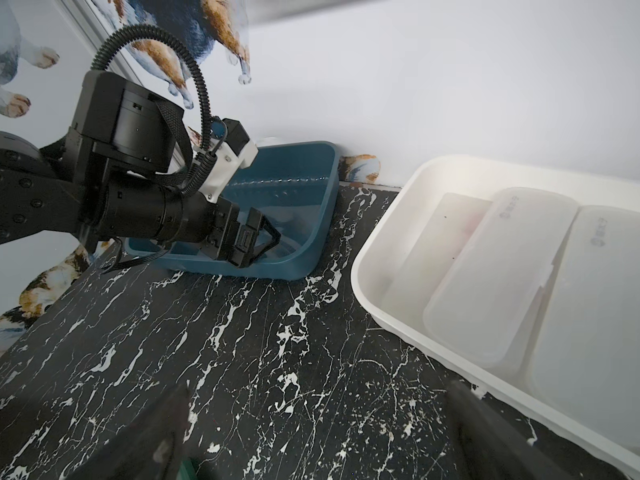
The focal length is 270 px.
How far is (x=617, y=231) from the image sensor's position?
26.8 centimetres

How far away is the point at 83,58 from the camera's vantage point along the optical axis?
1.750 ft

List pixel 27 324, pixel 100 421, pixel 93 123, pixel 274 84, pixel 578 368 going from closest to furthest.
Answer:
1. pixel 93 123
2. pixel 578 368
3. pixel 100 421
4. pixel 274 84
5. pixel 27 324

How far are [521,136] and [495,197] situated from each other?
78 millimetres

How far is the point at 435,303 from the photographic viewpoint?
0.276 meters

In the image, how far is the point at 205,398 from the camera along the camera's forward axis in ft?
1.075

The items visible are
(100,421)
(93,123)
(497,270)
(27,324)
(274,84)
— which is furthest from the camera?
(27,324)

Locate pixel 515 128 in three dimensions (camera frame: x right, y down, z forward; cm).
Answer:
(24.9, -13.3, 34.7)

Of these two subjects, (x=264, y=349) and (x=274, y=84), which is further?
(x=274, y=84)

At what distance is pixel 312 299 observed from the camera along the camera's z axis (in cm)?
37.1

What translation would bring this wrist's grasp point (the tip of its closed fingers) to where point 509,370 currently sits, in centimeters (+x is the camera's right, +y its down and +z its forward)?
(16.0, 5.1, 13.3)

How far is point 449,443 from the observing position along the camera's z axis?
0.803 feet

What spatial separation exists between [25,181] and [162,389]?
0.941 ft

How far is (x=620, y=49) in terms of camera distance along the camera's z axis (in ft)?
0.865

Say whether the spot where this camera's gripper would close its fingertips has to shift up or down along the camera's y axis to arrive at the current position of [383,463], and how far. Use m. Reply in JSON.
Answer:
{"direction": "down", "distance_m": 0.142}

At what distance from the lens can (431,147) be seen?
16.32 inches

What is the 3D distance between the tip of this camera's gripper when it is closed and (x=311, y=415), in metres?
0.229

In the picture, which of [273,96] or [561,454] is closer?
[561,454]

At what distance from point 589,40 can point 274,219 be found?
43.9 cm

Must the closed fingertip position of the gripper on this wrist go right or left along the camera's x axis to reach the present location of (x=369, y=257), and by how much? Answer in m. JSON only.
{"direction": "right", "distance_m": 0.057}

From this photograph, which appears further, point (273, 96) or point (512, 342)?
point (273, 96)

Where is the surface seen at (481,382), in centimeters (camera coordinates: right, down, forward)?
(12.7, 10.4, 21.1)

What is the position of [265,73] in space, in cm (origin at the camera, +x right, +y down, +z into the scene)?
(-9.4, -26.6, 46.2)

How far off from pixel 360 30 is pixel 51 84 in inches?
22.84

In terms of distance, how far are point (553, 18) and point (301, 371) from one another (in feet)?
1.418

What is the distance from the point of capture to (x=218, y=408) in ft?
1.035

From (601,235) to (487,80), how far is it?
199 mm
